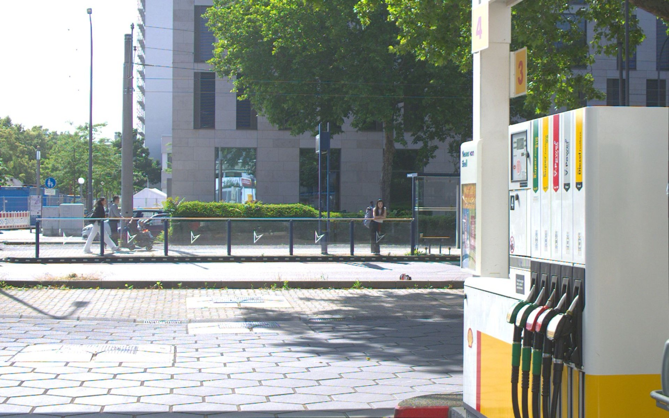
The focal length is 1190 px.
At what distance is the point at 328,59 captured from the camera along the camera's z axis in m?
56.1

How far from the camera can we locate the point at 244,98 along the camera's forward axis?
7071 centimetres

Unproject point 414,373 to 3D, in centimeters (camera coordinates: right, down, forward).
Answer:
(76, 155, 1106)

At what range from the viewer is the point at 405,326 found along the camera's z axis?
15.5 m

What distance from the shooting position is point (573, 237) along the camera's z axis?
5621 mm

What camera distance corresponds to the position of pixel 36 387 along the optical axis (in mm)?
9821

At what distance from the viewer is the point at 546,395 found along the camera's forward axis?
5.87m

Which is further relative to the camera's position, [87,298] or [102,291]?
[102,291]

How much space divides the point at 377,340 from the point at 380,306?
161 inches

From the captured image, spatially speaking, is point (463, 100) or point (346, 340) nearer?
point (346, 340)

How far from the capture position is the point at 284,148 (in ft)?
233

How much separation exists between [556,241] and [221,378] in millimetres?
5326

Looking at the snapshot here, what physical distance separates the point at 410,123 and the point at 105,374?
4753 cm

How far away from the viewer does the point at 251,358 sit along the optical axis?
39.6 feet

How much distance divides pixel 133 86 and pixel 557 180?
117 ft

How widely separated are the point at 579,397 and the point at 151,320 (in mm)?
11410

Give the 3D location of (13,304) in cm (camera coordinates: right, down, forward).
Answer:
(-464, 144, 1737)

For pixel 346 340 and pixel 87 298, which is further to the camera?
pixel 87 298

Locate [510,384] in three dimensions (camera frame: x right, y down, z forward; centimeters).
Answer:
(101, 101, 674)

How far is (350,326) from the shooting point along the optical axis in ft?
51.3

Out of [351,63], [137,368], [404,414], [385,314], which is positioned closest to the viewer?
[404,414]

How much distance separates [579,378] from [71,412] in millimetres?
4476

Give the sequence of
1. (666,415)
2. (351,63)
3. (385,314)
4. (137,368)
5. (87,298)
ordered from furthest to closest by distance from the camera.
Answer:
(351,63)
(87,298)
(385,314)
(137,368)
(666,415)
